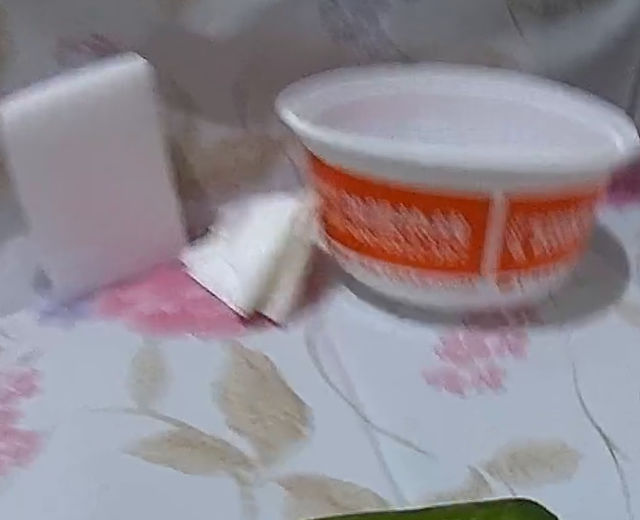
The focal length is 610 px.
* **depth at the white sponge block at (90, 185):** 10.2 inches
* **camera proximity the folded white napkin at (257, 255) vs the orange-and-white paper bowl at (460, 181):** the orange-and-white paper bowl
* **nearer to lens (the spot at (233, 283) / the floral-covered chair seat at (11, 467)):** the floral-covered chair seat at (11, 467)
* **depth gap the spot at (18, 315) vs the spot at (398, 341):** 2.0 inches
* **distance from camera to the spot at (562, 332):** 9.1 inches
